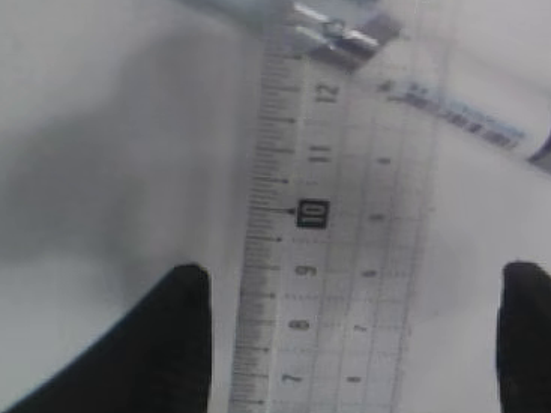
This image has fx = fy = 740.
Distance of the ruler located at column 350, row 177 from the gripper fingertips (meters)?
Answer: 0.023 meters
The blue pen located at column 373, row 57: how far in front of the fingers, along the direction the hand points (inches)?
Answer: 0.5 inches
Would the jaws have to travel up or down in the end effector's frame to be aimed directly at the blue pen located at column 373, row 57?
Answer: up
